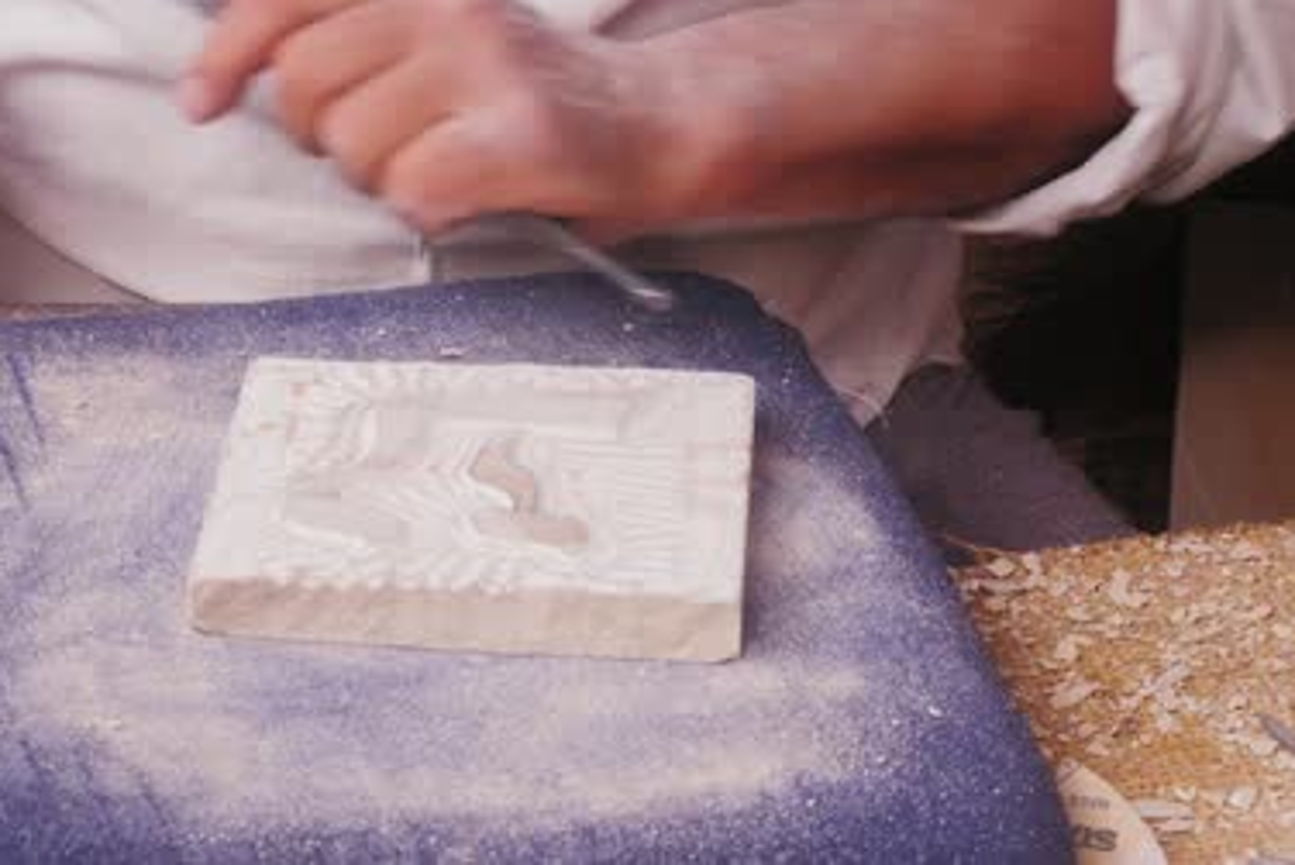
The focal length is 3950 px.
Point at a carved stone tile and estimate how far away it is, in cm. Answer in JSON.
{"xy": [480, 511], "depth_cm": 103.9}
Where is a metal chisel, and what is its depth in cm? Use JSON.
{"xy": [508, 225], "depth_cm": 117.9}
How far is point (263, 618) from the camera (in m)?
1.02
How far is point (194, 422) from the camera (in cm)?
111.0
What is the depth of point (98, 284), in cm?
128.6
